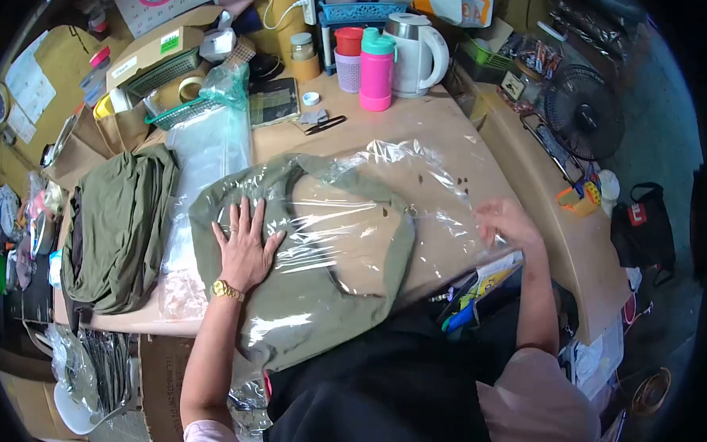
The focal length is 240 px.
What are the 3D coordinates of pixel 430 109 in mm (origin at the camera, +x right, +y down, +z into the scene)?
(199, -285, 556)

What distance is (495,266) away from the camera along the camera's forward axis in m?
0.439

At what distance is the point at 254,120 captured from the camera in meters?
0.519

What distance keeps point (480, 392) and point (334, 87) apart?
0.723 m

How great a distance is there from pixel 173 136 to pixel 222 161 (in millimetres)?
243

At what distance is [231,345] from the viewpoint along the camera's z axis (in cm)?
29.9

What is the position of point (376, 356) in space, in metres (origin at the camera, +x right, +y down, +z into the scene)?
(0.040, 0.223, 0.356)

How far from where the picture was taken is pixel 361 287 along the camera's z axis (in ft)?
1.243

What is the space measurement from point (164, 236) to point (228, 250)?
16.7 centimetres

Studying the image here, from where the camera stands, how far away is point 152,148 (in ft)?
1.455

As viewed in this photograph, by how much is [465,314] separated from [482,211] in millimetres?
216

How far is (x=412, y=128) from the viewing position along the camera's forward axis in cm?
51.0

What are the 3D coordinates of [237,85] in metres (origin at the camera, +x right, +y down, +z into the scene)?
(-0.274, -0.331, 0.474)

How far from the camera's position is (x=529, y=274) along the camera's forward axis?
31.0 centimetres

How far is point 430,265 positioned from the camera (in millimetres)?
397

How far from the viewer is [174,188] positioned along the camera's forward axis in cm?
42.1

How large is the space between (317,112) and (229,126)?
0.724 feet
